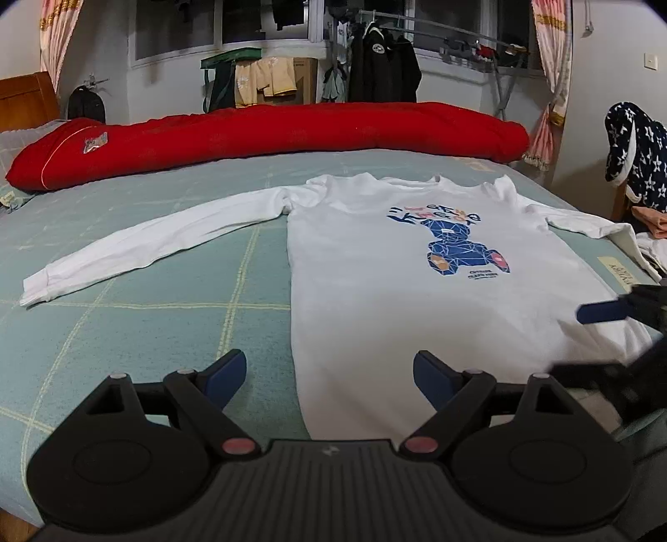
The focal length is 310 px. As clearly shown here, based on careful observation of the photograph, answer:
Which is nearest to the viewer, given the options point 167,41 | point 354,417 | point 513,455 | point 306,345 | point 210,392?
point 513,455

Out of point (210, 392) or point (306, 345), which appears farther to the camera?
point (306, 345)

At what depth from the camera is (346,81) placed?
1700mm

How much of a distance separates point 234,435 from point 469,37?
9.591 ft

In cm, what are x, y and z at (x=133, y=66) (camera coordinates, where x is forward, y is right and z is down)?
(170.0, -162.3, -176.1)

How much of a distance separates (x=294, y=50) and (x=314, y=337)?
98.80 inches

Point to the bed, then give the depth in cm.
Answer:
(125,325), 22.3 cm

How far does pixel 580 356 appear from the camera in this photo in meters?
0.204

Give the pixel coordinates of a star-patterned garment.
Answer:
(638, 154)

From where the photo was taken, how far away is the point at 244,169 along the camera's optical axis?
0.623 m

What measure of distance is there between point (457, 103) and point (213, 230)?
9.050ft

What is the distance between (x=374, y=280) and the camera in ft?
0.920

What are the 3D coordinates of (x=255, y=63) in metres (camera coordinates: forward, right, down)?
(1.463, -0.439, -1.275)

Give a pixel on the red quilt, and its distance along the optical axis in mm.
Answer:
[267, 138], 703 mm

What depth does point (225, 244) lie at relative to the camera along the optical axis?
338 millimetres

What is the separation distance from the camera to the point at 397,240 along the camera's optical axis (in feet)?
1.118

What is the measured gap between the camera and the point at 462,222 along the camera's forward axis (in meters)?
0.392

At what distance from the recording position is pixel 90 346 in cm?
19.8

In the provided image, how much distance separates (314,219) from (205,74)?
6.304 feet

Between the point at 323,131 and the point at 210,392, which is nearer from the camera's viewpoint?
the point at 210,392

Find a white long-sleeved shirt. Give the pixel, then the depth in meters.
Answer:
[417, 267], 0.300 meters
